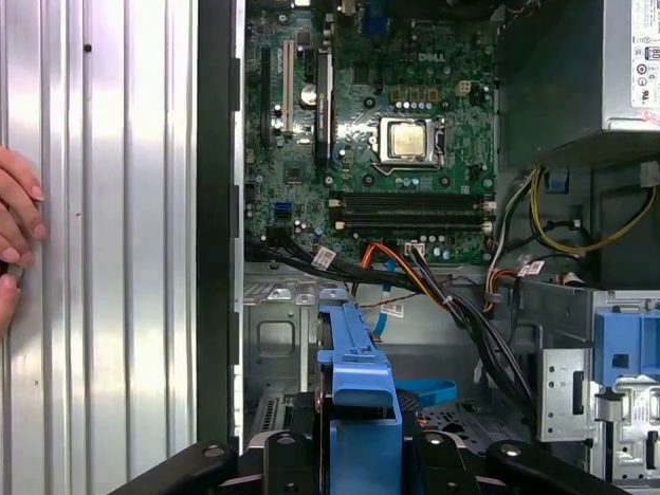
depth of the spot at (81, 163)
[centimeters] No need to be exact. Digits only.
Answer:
42
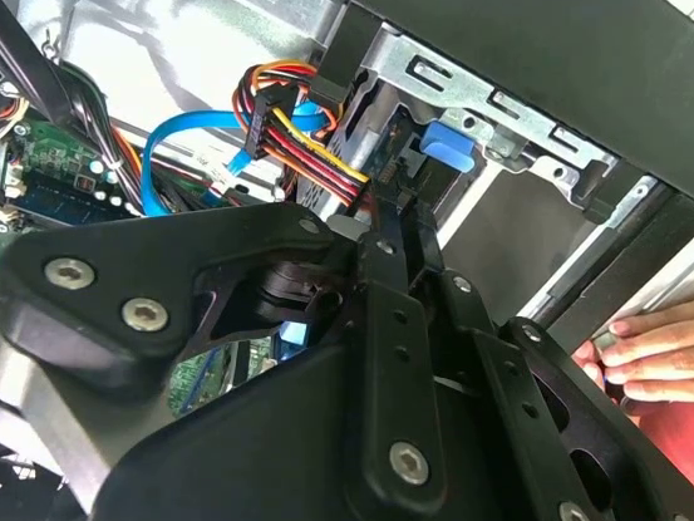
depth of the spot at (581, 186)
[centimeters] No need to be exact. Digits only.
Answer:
16
